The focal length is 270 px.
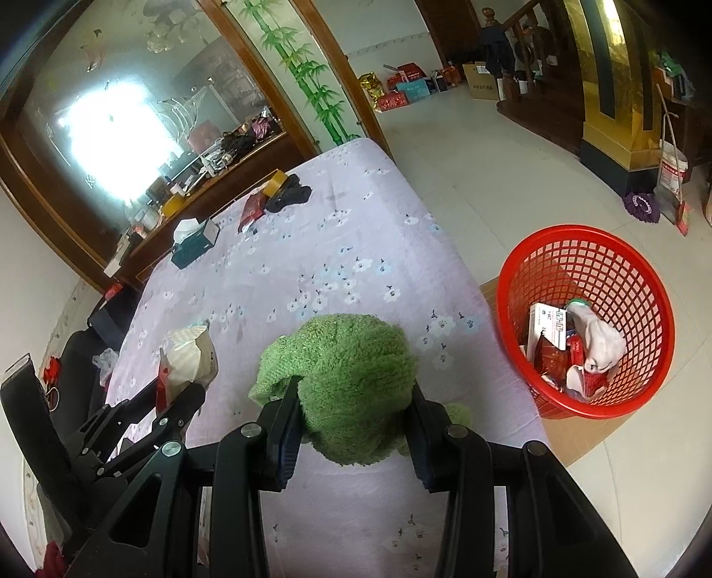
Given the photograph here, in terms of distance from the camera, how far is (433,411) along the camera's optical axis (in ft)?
0.282

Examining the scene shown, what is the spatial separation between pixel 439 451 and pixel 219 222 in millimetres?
827

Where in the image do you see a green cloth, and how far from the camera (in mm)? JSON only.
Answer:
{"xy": [352, 378], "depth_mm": 90}

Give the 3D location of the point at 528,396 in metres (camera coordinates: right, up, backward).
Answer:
(0.152, -0.076, -0.189)

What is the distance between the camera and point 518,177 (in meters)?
1.385

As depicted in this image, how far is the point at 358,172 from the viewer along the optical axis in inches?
20.92

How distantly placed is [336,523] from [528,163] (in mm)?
2124

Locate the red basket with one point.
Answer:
(623, 249)

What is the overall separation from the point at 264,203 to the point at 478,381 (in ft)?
2.082

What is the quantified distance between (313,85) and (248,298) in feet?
2.925

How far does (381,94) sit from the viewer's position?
10.260 ft

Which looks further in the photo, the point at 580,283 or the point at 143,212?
the point at 143,212

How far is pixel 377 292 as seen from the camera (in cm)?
32.8

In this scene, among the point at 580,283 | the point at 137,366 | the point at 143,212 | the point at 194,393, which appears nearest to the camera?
the point at 194,393

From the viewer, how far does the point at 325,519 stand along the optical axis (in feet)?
0.639

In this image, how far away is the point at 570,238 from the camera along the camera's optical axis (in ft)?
0.743

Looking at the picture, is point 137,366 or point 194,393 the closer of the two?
point 194,393

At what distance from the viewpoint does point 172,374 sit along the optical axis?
6.33 inches

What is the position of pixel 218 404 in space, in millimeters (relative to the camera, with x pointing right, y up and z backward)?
(-188, -139, -339)
